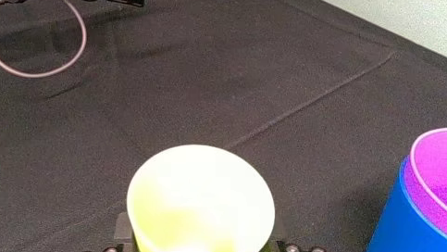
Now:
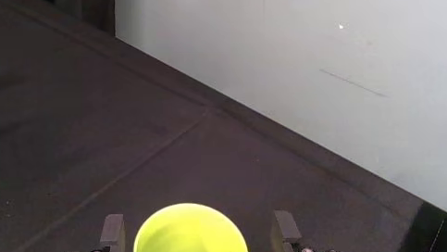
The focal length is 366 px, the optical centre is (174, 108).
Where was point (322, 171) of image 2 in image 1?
out of view
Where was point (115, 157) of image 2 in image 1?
[290, 86]
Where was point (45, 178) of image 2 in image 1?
[217, 97]
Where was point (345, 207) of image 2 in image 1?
out of view
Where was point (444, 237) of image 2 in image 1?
out of view
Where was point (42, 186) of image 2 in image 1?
[214, 104]
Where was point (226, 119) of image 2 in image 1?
[417, 65]
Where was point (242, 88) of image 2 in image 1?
hidden
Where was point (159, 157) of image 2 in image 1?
[341, 92]
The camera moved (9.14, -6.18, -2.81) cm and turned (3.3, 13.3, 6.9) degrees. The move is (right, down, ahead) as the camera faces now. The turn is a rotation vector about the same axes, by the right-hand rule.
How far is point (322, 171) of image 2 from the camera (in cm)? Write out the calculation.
In image 1: out of view, so can't triangulate
Depth by eye ≈ 40.0 cm
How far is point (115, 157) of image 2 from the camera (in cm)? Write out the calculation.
In image 1: (290, 86)
Lens distortion: small
Without the rotation = (290, 86) rotated by (-3.3, -13.3, -6.9) degrees = (199, 99)
Disparity in x = 199 - 115 = 84 px
Pixels from centre = 199 - 174 = 25 px
Depth = (focal length × move right - pixels from centre × move ahead) / disparity = (366 × 9.14 - 25 × (-2.81)) / 84 = (3345.24 - (-70.25)) / 84 = 3415.49 / 84 = 40.7 cm
